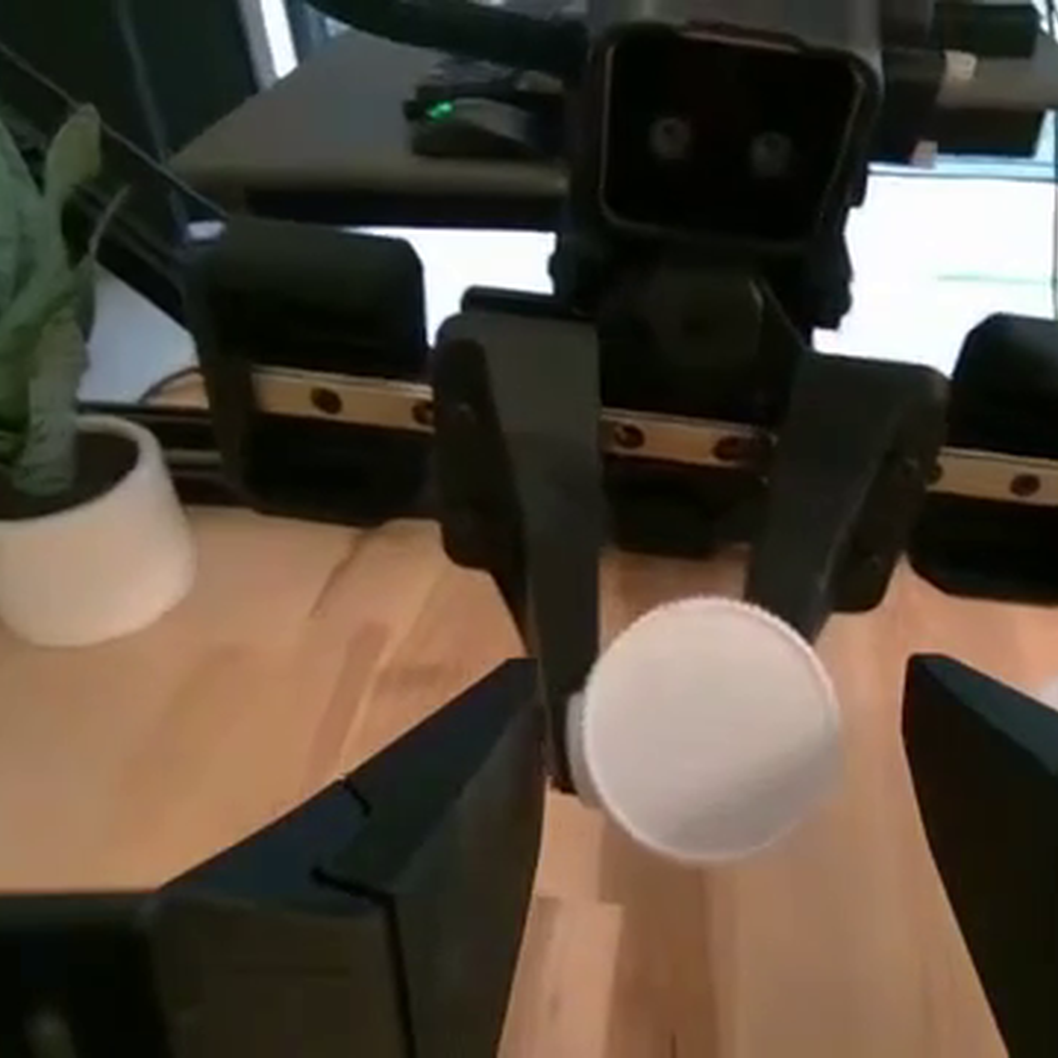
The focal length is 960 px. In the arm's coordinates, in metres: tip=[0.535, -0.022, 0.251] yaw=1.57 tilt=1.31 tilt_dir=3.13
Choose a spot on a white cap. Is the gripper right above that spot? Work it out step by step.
White cap: at (706, 709)
Going straight down, the gripper lands at: (745, 693)
Offset right in the image ≈ -0.005 m
Offset up in the image ≈ -0.007 m
Image right, in the arm's axes = (cos(yaw), sin(yaw)) = (cos(1.57), sin(1.57)) = (0.001, 1.000)
Image up, in the arm's axes = (-sin(yaw), cos(yaw)) = (-1.000, 0.001)
Move = offset right × image right + offset up × image up = -0.005 × (0.001, 1.000) + (-0.007) × (-1.000, 0.001) = (0.007, -0.005) m
Target = tip + move = (0.535, -0.022) + (0.007, -0.005) = (0.542, -0.027) m
Distance to move = √(0.007² + (-0.005)²) = 0.009 m
Lined up (within 0.02 m)? 0.009 < 0.02, so yes
